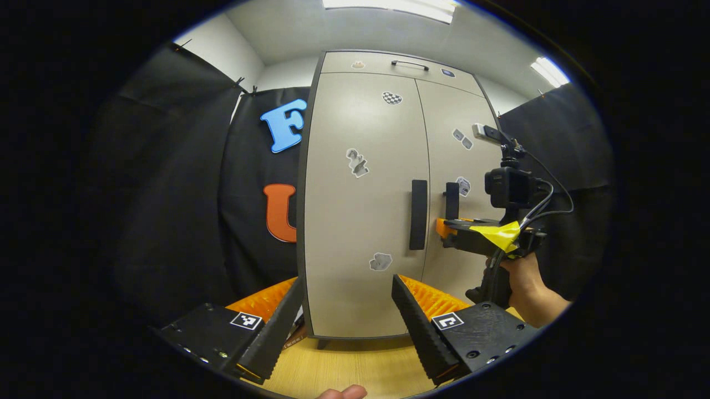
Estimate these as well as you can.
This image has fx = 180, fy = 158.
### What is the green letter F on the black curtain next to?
The letter F on the black curtain isn't green, it's blue, and it's next to the cabinet, above a red-orange U-shaped letter.

### What is the depth value of pixel <353, 75>?
32.5 cm

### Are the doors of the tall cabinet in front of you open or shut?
Shut

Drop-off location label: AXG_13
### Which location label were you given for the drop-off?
AXG_13

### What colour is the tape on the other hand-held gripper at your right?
The tape on that gripper is yellow.

